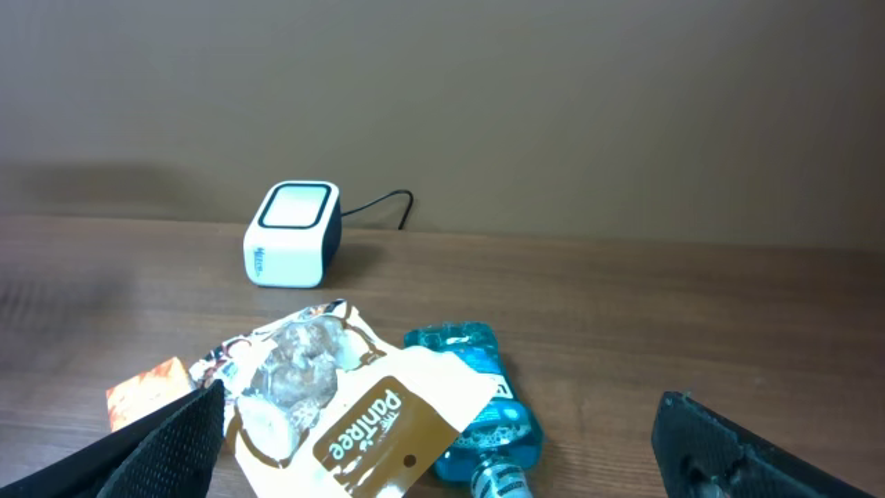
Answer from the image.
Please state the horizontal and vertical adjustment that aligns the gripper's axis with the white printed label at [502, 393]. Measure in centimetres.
right 4.2, down 14.5

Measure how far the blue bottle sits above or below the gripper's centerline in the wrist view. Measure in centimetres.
down 15.2

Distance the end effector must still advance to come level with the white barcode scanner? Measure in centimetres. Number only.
37.3

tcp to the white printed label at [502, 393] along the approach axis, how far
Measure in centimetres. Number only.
16.4

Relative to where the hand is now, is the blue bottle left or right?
right

